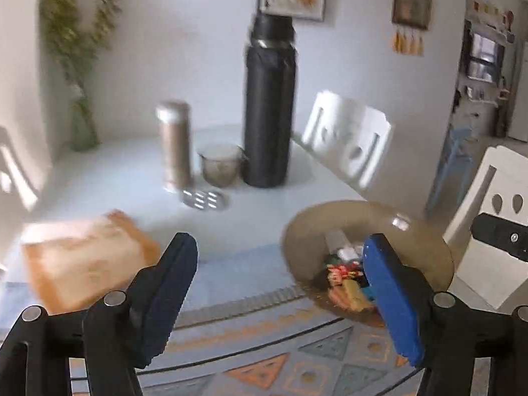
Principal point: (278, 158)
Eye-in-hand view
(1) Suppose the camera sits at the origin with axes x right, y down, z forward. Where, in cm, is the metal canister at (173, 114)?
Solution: (-21.4, -9.0, 60.9)
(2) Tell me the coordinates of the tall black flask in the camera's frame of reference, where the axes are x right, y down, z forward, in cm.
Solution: (-1.3, -20.4, 60.4)
